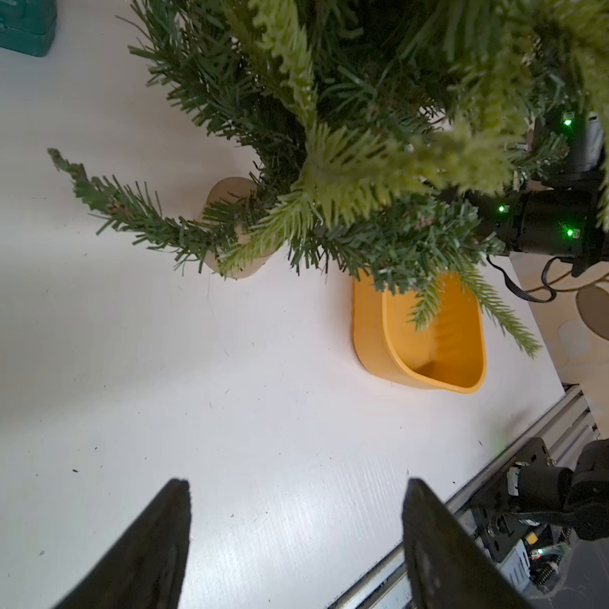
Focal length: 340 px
Question: the move, not forward, that aims the claw at the teal plastic tool case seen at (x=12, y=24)? Use cm.
Answer: left by 22 cm, up by 15 cm

Question: Check whether the yellow tray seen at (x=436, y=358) sits less than 60 cm away from the jaw tips.
Answer: yes

Question: What's the approach-axis offset to the teal plastic tool case from the fingertips? Use cm.
Answer: 27 cm

